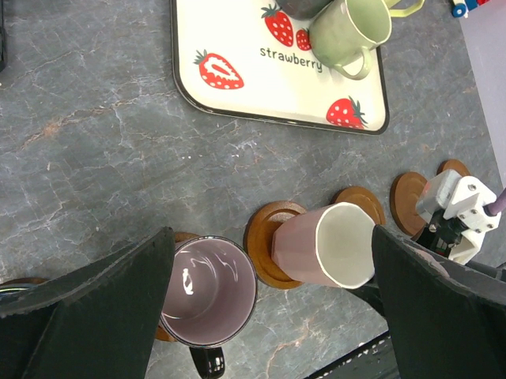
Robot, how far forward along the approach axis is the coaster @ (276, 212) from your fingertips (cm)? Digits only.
16.9

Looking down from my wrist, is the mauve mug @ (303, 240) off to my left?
no

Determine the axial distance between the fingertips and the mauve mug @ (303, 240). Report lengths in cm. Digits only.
9.7

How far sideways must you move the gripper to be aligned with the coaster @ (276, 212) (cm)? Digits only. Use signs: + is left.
-0.4

